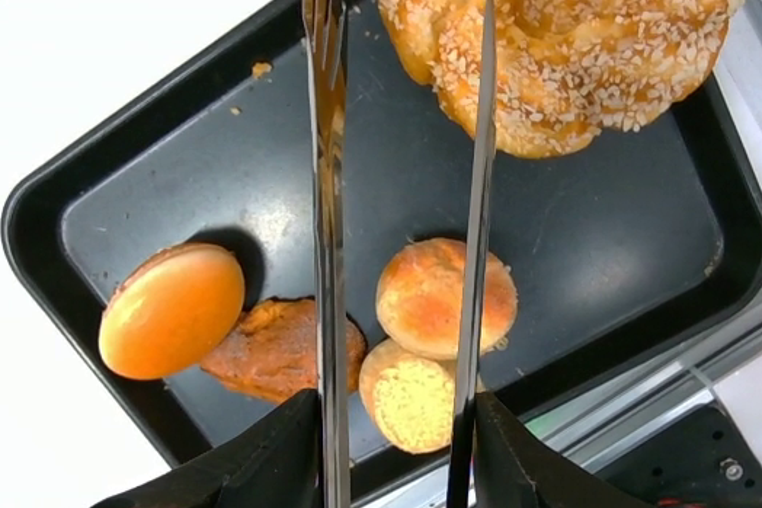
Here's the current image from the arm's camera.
Input: With the least rotation, the arm should get the shallow black rectangular tray at (634, 240) off the edge of the image. Should the camera yaw left or right?
Output: left
Input: If this image were projected onto a see-through screen, is the shallow black rectangular tray at (634, 240) on the left or right for viewers behind the screen?
Output: left
